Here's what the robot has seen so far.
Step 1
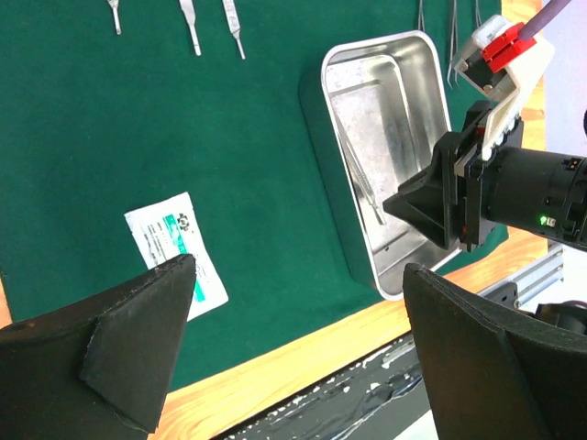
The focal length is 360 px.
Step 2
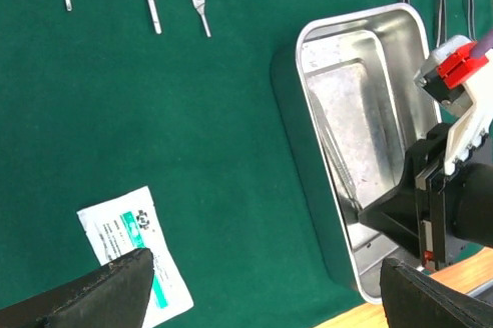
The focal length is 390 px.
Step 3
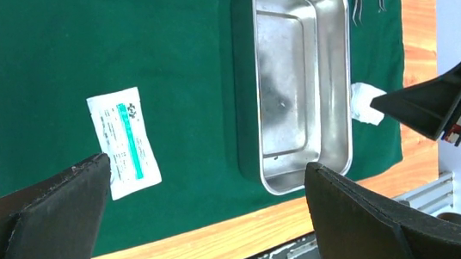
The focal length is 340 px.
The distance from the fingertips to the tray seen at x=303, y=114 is 31.9 centimetres.
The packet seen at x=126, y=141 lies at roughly 30.5 centimetres from the camera.
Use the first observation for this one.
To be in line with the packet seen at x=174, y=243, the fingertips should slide 9.3 centimetres to the left.
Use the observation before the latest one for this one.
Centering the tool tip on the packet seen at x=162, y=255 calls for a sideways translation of 7.3 centimetres to the left.
